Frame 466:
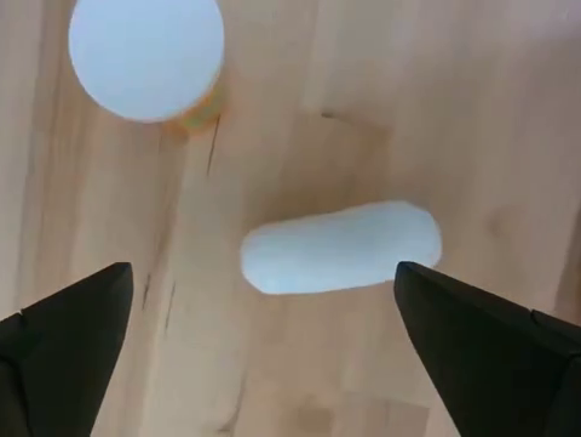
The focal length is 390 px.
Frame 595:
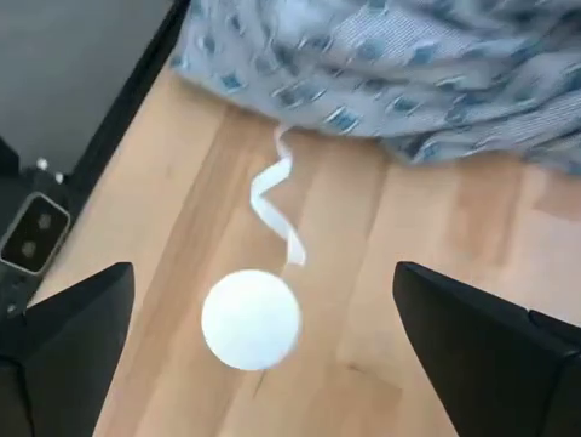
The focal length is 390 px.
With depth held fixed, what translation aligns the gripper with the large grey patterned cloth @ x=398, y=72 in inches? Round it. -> right 3 and up 2
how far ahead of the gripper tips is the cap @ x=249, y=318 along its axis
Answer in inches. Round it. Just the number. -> 3
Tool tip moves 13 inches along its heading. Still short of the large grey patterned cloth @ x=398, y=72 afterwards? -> no
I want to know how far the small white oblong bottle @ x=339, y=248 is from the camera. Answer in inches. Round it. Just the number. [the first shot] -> 7
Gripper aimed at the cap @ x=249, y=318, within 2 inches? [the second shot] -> no
